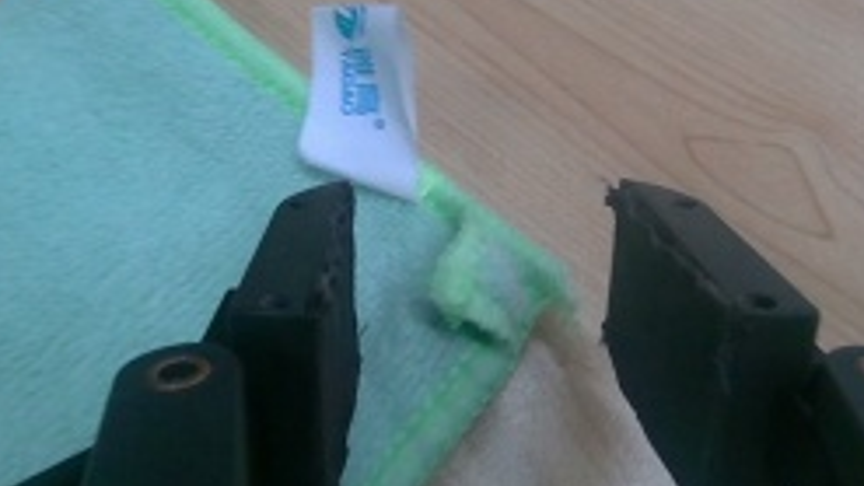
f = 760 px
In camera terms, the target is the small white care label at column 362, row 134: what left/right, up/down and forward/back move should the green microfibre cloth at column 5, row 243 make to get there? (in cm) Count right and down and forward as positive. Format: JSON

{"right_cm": 6.7, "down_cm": -2.1, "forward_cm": 0.4}

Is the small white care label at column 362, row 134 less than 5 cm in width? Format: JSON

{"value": true}

